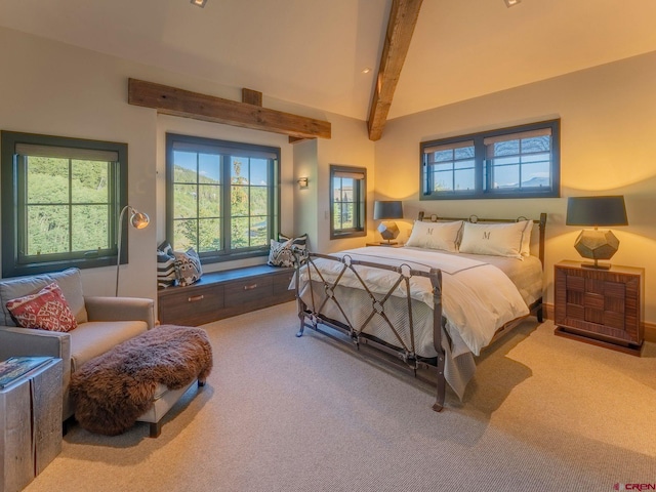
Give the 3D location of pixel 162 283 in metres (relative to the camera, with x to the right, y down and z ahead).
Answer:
(-1.83, 0.41, 3.77)

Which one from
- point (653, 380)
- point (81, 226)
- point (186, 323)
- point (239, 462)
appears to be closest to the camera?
point (239, 462)

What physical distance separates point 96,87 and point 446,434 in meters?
4.06

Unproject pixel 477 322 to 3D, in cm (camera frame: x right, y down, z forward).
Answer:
(101, 52, 231)

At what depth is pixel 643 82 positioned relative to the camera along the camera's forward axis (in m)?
3.43

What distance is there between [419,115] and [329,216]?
211 cm

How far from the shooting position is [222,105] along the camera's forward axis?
4.02 metres

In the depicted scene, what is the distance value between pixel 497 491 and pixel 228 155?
4.55 m

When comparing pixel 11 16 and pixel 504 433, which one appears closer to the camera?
pixel 504 433

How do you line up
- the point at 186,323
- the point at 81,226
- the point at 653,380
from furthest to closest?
the point at 186,323
the point at 81,226
the point at 653,380

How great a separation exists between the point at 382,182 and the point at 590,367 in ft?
12.7

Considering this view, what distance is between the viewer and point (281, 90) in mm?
4477

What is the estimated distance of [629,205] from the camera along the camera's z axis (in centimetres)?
353

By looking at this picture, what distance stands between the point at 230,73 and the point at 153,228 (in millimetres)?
1975

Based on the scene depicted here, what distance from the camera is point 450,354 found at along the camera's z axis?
231 cm

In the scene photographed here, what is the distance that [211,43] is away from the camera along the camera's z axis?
351 cm

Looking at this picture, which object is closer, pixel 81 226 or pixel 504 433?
pixel 504 433

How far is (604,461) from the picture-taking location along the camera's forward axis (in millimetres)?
1853

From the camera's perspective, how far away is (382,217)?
209 inches

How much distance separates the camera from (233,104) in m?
4.11

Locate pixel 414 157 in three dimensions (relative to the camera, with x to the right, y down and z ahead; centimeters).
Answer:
(137, -140, 540)

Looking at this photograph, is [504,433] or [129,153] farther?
[129,153]

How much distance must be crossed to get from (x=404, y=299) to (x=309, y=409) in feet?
3.45
